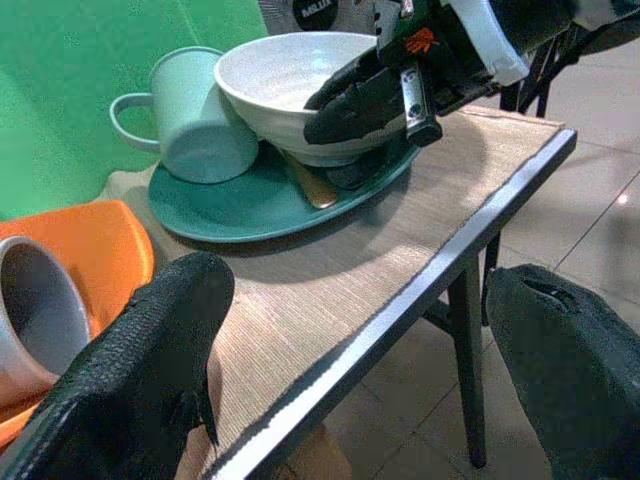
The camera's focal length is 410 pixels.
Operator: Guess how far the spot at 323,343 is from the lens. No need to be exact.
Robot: about 21 cm
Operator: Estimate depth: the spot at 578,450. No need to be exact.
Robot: about 7 cm
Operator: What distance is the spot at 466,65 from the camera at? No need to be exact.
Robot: about 16 cm
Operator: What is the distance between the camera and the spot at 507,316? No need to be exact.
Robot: about 9 cm
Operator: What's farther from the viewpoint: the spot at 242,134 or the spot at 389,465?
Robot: the spot at 389,465
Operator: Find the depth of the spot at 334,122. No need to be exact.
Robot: about 22 cm
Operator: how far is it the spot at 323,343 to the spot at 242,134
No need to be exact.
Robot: about 16 cm
